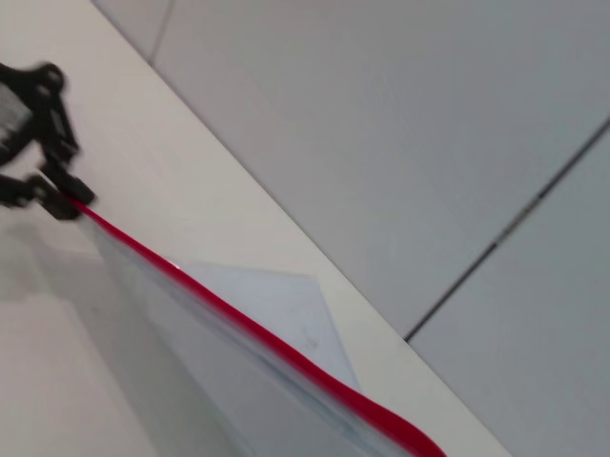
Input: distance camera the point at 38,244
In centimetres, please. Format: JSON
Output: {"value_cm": 37.5}
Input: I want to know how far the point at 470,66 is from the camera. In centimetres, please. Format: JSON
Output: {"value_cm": 39.3}
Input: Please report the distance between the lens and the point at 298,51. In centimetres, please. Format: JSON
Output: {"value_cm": 48.8}
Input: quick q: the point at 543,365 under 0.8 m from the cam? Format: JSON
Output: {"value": true}
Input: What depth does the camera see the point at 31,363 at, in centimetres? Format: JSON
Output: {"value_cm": 31.5}
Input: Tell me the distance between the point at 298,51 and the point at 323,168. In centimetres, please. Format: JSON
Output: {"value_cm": 10.0}
